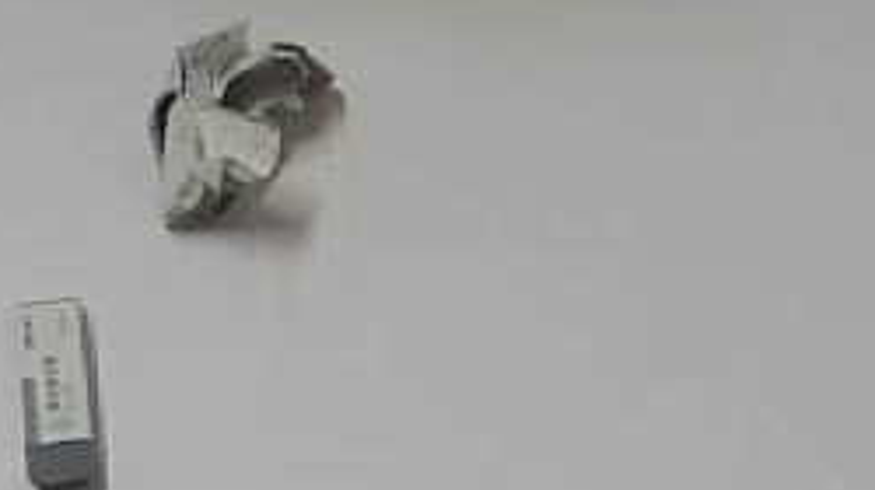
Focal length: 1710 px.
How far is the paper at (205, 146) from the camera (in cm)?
45.4
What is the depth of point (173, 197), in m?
0.456
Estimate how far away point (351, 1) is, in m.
0.519
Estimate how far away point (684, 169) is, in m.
0.481
